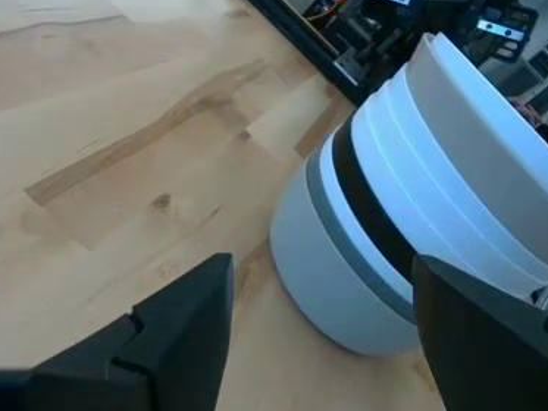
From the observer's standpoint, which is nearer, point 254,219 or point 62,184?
point 62,184

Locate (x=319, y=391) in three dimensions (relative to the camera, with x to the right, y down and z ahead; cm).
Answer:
(2.2, 9.0, 23.3)

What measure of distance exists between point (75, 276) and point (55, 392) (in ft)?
0.530

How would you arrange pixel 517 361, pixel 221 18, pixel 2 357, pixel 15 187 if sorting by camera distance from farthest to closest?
1. pixel 221 18
2. pixel 15 187
3. pixel 2 357
4. pixel 517 361

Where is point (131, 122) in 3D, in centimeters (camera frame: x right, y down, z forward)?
(-7.8, -4.5, 25.9)

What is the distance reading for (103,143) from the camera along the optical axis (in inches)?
9.37

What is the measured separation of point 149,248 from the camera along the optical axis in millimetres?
219

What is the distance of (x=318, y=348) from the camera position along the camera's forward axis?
25.0 cm

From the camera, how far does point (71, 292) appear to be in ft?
0.604

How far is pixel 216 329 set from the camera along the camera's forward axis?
8.9cm

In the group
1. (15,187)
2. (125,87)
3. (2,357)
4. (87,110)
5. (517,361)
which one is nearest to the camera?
(517,361)

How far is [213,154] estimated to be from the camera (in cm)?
28.9

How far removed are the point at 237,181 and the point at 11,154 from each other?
4.89 inches

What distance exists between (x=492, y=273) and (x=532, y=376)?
0.165 m

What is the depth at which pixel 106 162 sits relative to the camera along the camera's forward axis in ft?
0.761

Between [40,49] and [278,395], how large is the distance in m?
0.211

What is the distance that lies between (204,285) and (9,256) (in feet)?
0.405

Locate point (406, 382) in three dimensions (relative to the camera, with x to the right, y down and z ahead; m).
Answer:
(0.077, 0.103, 0.278)

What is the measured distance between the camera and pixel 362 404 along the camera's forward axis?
0.807ft

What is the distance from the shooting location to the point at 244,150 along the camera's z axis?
0.311 m

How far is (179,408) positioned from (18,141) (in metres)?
0.178

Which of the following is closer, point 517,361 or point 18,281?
point 517,361

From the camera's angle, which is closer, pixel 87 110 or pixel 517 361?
pixel 517 361
